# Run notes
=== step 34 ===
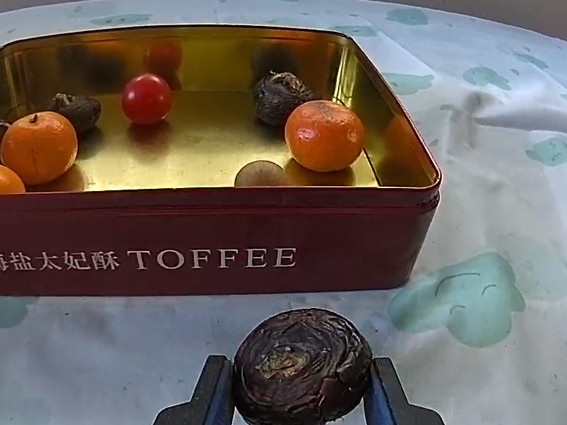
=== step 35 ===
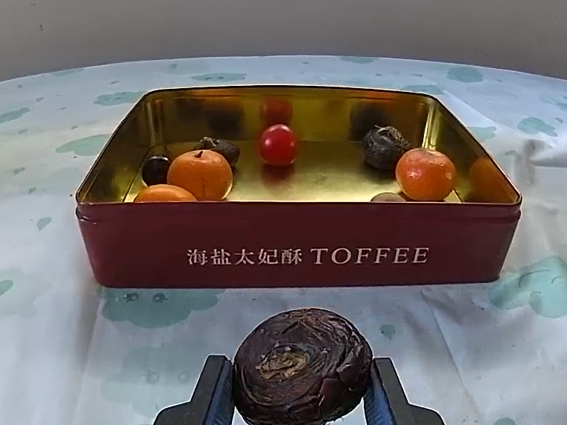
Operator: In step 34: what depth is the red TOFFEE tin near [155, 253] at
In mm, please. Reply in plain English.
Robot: 155 mm or so.
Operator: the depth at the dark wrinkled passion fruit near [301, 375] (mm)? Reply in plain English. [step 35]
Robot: Its depth is about 107 mm.
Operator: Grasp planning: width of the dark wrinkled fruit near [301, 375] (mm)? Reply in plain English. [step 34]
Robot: 37 mm, roughly.
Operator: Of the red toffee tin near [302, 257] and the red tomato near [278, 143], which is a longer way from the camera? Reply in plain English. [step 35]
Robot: The red tomato is the farther one.
